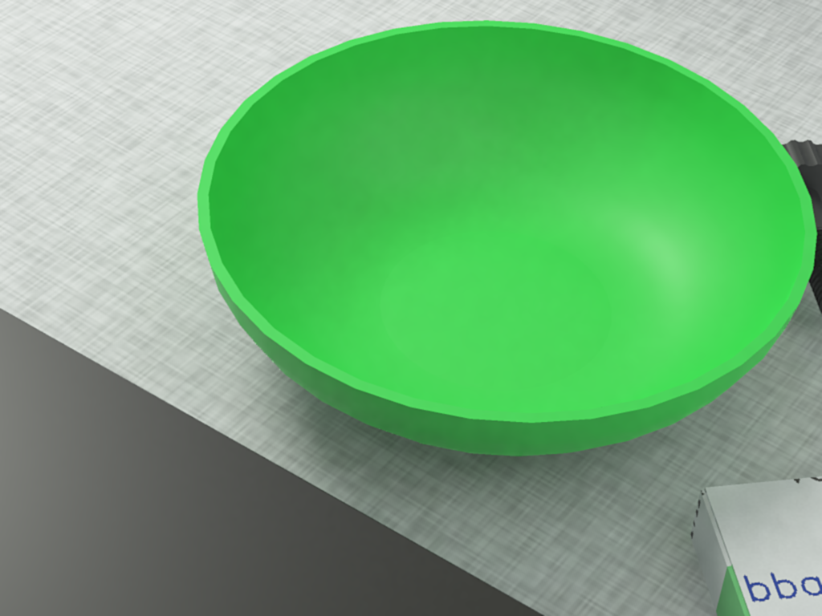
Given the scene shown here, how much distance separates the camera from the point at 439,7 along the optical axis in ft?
2.019

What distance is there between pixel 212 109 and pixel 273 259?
9.3 centimetres

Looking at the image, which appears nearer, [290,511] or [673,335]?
[290,511]

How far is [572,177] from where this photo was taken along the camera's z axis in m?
0.534

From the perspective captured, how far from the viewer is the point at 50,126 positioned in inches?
22.04

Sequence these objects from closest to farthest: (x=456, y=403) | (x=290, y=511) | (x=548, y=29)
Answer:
(x=290, y=511)
(x=456, y=403)
(x=548, y=29)

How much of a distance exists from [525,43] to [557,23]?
0.267 feet

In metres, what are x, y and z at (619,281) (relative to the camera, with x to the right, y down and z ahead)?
(0.059, -0.007, 0.511)

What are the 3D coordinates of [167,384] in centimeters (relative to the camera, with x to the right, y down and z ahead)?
(-6.5, 2.1, 48.1)

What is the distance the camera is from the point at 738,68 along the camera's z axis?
0.596 m

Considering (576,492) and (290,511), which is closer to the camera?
(290,511)

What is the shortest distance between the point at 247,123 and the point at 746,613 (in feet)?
0.634

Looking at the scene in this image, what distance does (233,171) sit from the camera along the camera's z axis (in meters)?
0.493

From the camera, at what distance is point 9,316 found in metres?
0.438

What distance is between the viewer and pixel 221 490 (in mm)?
401

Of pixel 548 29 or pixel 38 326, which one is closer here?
pixel 38 326

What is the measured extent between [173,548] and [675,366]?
15.7cm

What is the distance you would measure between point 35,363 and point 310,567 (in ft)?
0.296

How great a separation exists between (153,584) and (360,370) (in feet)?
0.376

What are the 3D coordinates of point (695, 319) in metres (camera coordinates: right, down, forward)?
(0.078, 0.003, 0.492)

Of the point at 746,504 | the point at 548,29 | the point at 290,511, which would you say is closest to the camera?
the point at 290,511

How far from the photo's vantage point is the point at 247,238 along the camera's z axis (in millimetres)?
490

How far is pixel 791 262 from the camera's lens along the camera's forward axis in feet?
1.550
